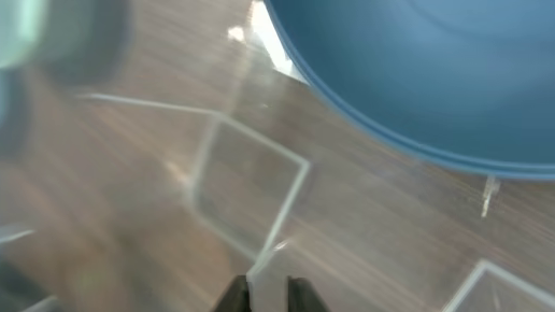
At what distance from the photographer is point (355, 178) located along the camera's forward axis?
201 millimetres

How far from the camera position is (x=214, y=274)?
24.9 centimetres

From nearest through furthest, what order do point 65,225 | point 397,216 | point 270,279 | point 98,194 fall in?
1. point 397,216
2. point 270,279
3. point 98,194
4. point 65,225

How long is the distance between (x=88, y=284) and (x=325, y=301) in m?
0.218

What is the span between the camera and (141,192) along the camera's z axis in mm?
267

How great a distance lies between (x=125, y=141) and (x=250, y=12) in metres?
0.136

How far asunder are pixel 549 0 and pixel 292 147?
14.3 cm

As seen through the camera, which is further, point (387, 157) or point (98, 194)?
point (98, 194)

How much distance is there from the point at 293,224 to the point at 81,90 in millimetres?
201

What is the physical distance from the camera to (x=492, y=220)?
0.578 ft

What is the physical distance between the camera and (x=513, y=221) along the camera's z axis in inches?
6.80

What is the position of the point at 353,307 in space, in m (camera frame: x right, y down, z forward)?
(0.046, 0.093, 0.211)

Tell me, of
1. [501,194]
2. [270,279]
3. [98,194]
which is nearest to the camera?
[501,194]

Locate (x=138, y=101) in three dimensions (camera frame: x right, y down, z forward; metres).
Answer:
(-0.103, -0.040, 0.257)

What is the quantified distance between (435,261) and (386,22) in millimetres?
130

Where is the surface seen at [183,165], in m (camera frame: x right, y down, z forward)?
(-0.067, 0.007, 0.248)

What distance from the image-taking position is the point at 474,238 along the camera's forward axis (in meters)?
0.180

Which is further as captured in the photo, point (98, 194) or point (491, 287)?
point (98, 194)

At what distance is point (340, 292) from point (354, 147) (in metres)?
0.090

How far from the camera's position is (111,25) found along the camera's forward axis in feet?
0.848

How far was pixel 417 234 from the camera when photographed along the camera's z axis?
191 millimetres

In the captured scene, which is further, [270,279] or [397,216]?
[270,279]

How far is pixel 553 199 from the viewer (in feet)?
0.542
